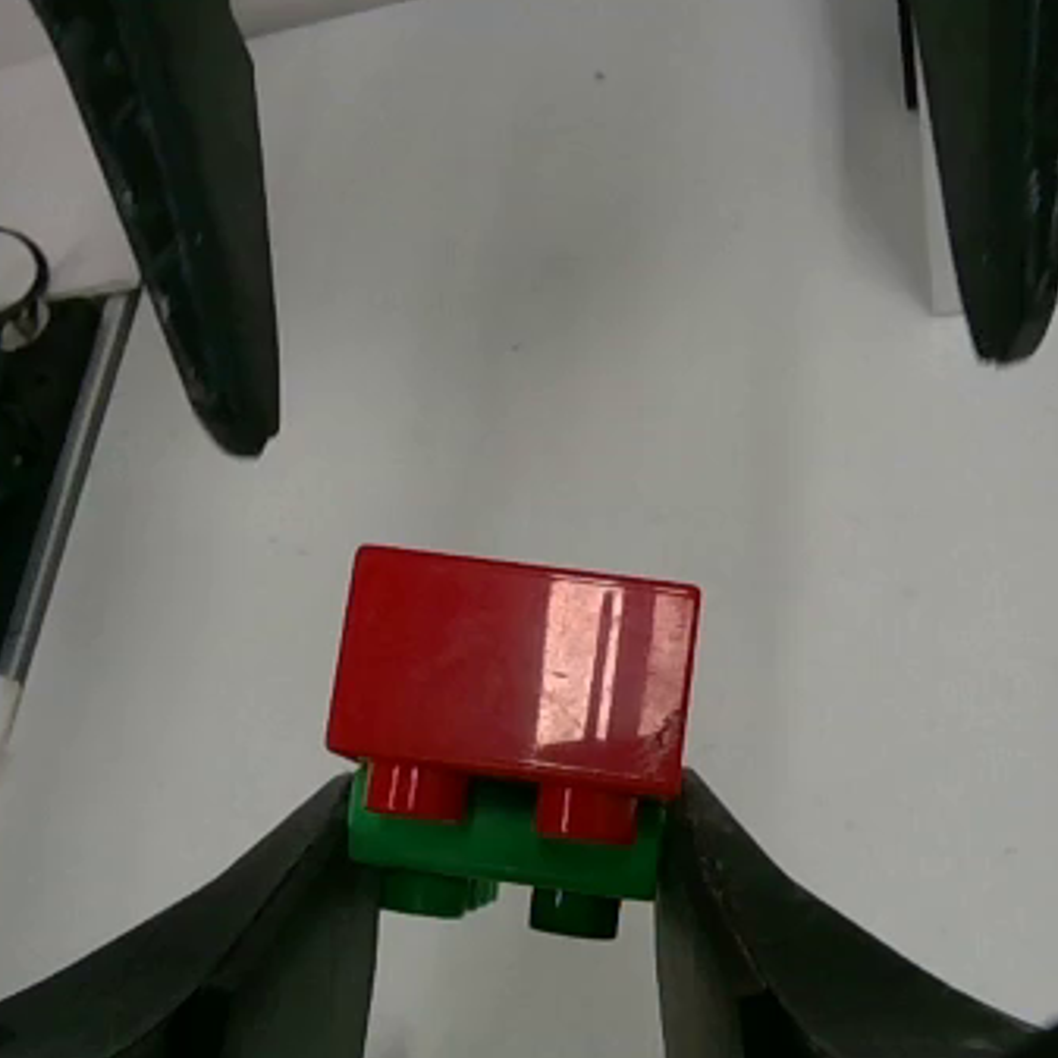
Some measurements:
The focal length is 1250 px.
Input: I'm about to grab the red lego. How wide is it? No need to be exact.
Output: ~2 centimeters
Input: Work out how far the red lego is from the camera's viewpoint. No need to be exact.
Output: ~11 centimeters
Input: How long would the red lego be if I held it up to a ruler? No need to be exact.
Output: ~3 centimeters
